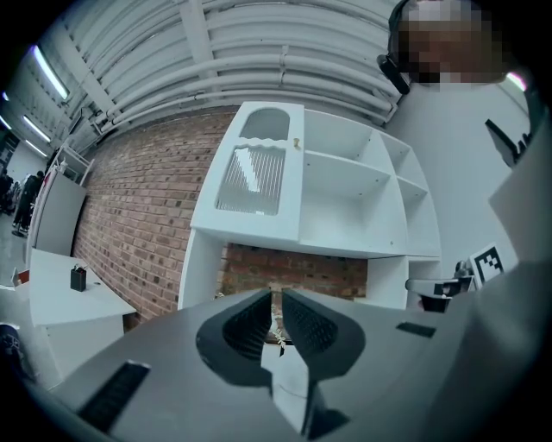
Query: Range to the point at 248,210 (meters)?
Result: ~0.353 meters
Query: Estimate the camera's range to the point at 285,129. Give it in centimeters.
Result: ~45.1 centimeters
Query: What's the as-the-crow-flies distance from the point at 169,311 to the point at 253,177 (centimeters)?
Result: ~82.6 centimeters
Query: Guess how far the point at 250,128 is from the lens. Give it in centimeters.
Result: ~45.9 centimeters
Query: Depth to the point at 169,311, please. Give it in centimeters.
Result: ~51.4 centimeters
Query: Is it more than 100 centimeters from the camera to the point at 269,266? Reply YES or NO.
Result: NO
